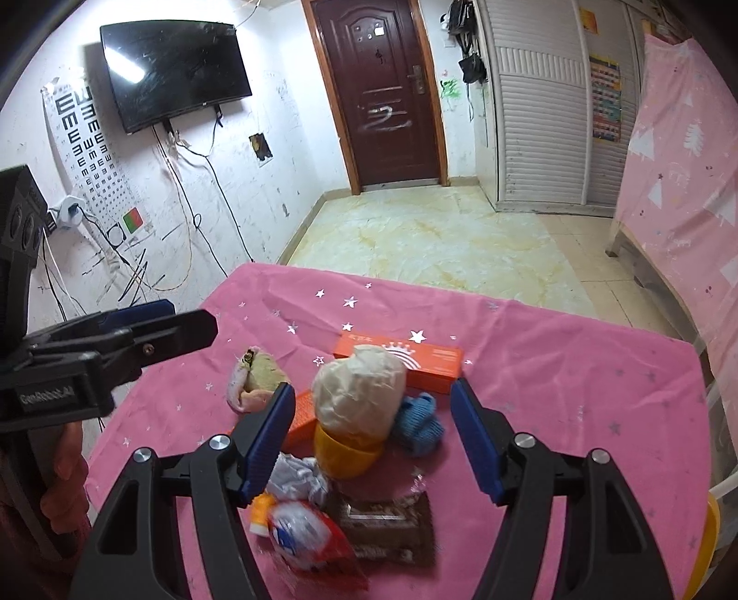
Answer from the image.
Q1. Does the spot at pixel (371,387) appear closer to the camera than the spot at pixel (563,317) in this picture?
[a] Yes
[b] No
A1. a

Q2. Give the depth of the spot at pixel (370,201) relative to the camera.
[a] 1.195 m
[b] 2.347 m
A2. b

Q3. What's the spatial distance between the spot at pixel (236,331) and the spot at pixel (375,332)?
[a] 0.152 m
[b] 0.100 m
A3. a

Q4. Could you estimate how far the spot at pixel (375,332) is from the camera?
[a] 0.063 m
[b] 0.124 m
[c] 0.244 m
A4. c

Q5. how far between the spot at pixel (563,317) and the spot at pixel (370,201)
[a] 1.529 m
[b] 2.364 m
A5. b

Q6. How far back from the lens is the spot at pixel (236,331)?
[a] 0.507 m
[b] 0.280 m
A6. b

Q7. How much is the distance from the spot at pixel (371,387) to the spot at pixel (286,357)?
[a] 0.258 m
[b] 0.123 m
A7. b

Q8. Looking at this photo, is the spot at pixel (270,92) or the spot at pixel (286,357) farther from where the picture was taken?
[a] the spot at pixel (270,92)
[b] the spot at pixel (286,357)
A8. a

